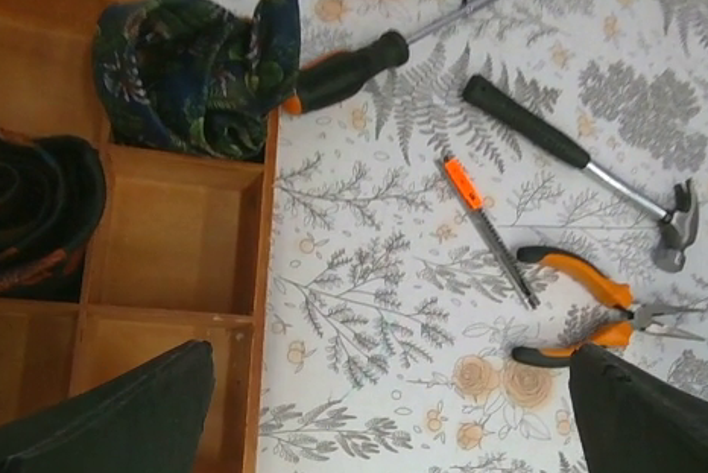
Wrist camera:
In this photo, which way should my eyes move to go from the hammer located at column 678, row 222 to the black-handled screwdriver located at column 336, row 75, right or left?
Answer:
Left.
Looking at this photo's reflection in a mirror, which side of the picture is the hammer located at column 678, row 222 on, right or left?
Answer:
Left.
If the wooden tray located at column 175, row 276 had to be moved to sit on the centre marker, should it go left or right?
Answer:
Right.
